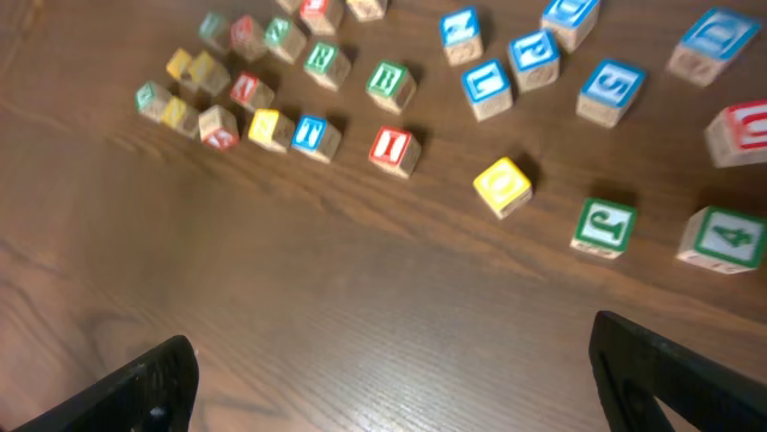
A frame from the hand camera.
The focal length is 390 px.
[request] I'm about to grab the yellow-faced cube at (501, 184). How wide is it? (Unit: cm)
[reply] 3.3cm
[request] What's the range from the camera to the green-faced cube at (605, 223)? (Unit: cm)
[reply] 24.8cm
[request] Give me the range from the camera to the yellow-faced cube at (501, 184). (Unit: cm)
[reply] 28.0cm
